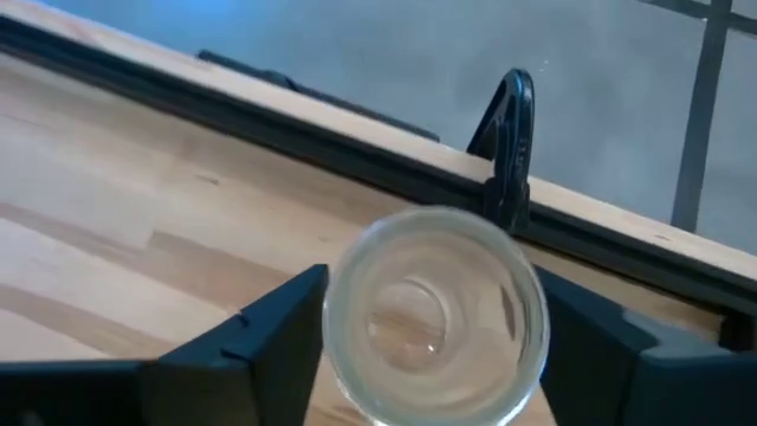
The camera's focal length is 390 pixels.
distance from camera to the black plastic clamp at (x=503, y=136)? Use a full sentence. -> The distance between the camera and the black plastic clamp at (x=503, y=136) comes out to 0.213 meters.
